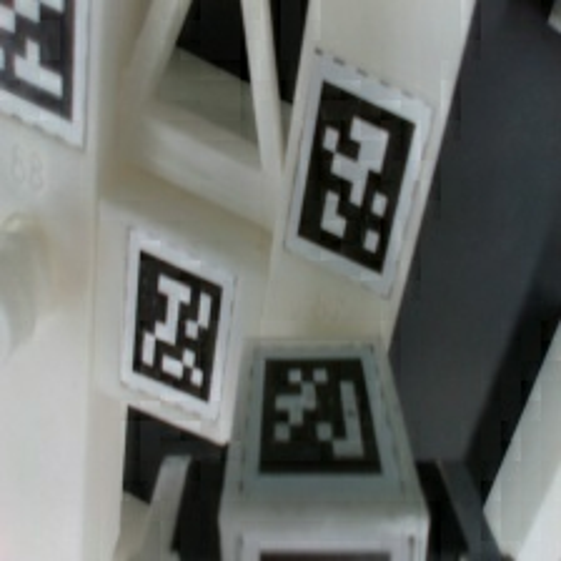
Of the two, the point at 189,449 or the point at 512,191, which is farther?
the point at 189,449

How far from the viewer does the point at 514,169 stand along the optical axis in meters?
0.182

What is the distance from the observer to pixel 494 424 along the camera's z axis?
0.707 ft

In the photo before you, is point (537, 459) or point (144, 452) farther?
point (144, 452)

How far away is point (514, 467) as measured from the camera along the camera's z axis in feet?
0.692

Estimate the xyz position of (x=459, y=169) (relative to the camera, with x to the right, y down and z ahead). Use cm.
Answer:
(8.1, -2.8, 18.4)

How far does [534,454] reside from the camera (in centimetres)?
19.9

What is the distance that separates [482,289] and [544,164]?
0.137ft

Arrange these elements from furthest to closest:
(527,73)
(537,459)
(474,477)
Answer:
(474,477), (537,459), (527,73)

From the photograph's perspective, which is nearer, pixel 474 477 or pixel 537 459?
pixel 537 459

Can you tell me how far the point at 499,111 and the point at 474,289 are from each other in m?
0.050

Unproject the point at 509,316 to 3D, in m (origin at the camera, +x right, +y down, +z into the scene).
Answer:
(0.113, 0.012, 0.200)

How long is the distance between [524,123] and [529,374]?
0.250ft

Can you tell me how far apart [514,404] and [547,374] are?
0.019m

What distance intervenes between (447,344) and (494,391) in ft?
0.103

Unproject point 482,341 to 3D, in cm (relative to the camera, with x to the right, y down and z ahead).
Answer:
(10.2, 1.9, 20.4)

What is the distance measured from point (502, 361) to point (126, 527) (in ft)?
0.700

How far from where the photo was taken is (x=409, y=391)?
0.215m

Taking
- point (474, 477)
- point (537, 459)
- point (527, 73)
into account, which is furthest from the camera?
point (474, 477)

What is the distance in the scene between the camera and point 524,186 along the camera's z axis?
18.4 centimetres

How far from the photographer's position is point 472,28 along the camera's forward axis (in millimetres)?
169

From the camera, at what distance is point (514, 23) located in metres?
0.167

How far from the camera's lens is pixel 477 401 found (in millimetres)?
213
